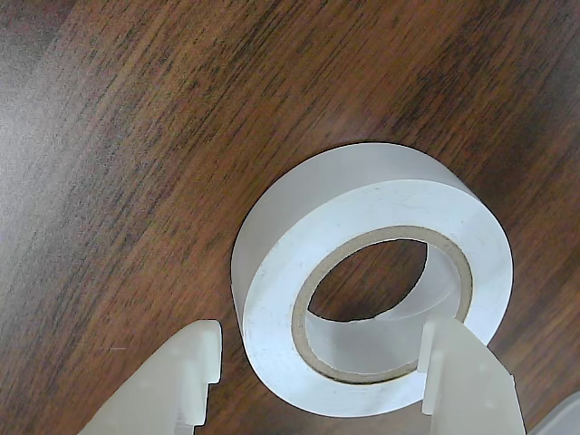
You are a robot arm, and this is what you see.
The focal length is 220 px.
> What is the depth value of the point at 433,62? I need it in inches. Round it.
About 4 in.
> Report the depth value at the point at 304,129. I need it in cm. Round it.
Close to 10 cm.
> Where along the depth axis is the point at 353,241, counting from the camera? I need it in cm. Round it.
The point at 353,241 sits about 9 cm away.
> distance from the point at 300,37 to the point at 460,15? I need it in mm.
75 mm or so.
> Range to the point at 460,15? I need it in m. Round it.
It's roughly 0.10 m from the lens.
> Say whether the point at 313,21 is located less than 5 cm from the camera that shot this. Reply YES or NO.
NO
